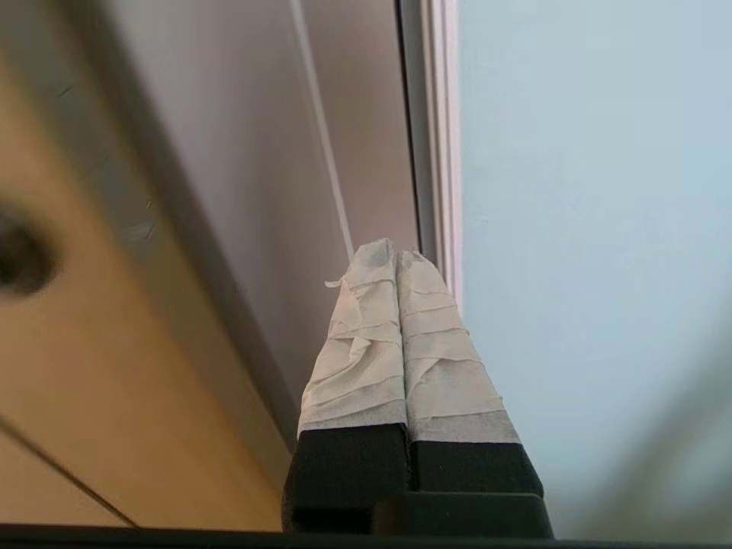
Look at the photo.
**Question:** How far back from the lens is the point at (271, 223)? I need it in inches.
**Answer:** 12.7 in

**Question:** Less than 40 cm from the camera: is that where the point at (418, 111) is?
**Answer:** yep

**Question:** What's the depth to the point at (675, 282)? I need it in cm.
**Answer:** 37.5 cm

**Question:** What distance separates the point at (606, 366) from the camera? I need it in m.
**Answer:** 0.448 m

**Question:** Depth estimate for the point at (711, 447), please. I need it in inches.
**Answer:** 21.5 in

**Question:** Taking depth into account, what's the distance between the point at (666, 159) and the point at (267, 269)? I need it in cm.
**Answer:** 26.4 cm

